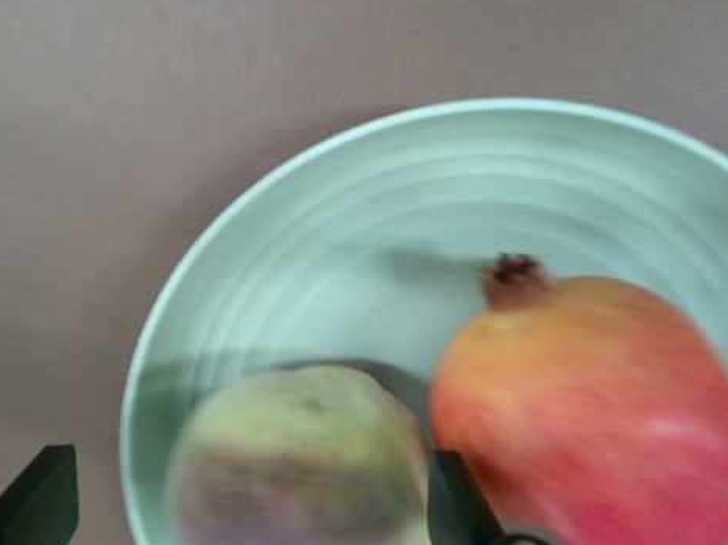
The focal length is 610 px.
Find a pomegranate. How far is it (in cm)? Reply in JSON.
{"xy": [594, 413], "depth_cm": 13.3}
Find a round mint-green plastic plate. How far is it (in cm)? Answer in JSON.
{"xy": [348, 257], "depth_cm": 19.2}
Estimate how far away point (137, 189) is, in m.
0.201
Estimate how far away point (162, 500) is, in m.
0.201
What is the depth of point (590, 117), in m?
0.162
